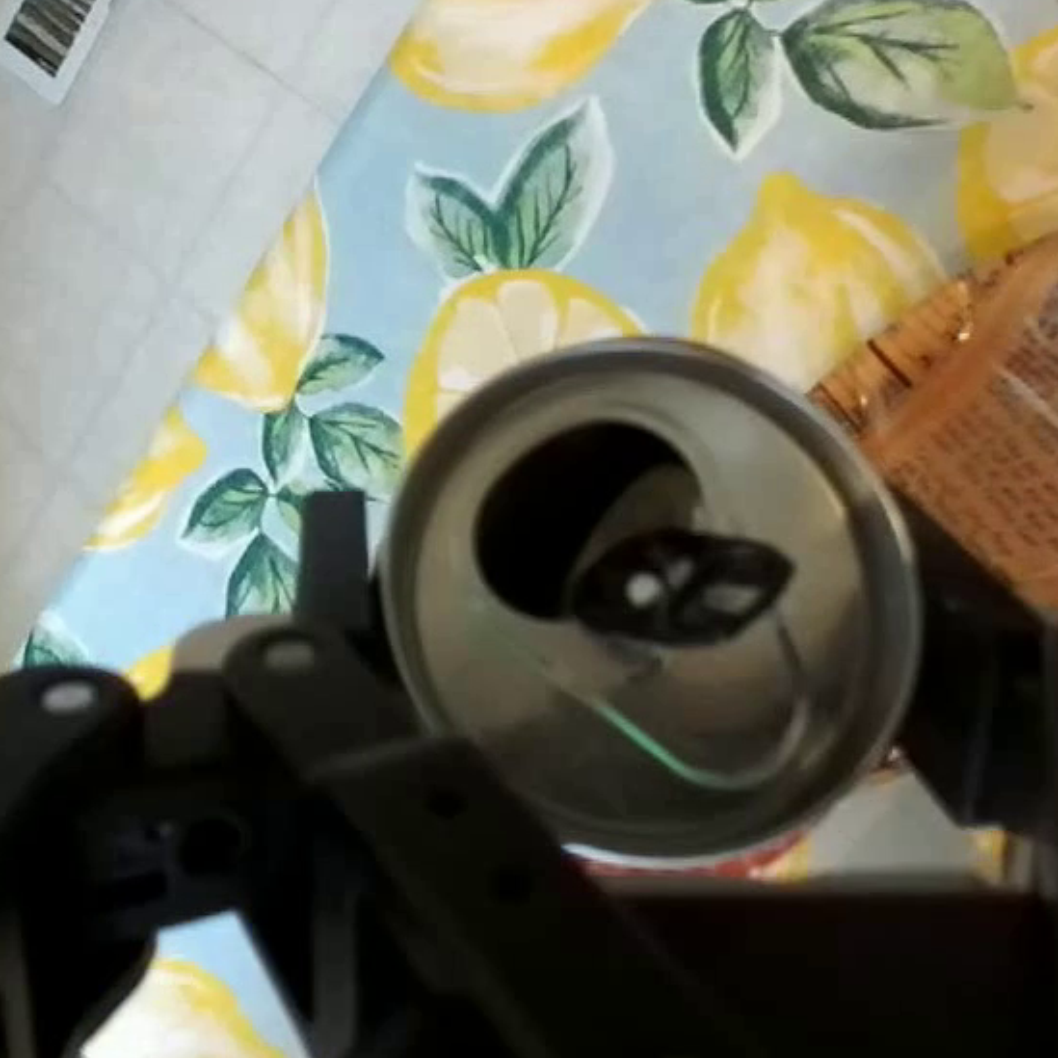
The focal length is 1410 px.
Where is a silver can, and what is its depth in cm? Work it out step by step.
Pixel: (631, 453)
Endpoints: (451, 415), (863, 776)
Size in pixels = √((863 - 451)² + (776 - 415)²) = 548 px
True size ≈ 5.2 cm
Depth = focal length · true size / size in pixels = 1410 · 5.2 / 548 = 13.4 cm
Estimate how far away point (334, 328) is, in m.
0.393
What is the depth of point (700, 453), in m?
0.143
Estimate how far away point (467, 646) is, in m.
0.137
